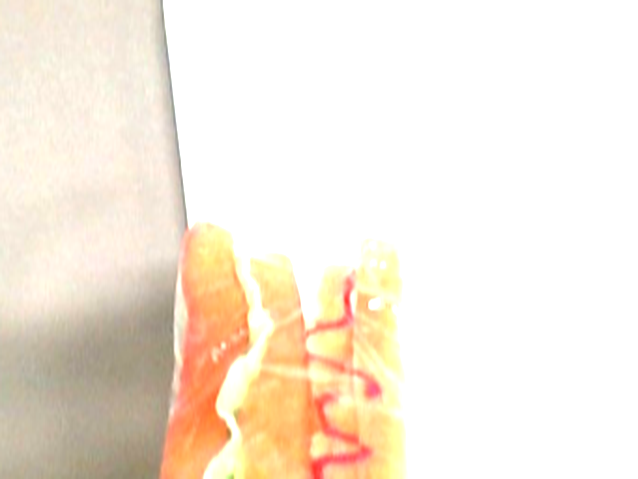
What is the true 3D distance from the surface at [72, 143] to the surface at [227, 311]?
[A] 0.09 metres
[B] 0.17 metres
[B]
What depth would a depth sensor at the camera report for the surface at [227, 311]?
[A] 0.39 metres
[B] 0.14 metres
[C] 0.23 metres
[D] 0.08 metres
[B]
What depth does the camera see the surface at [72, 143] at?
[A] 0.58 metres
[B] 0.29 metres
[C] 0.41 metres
[B]
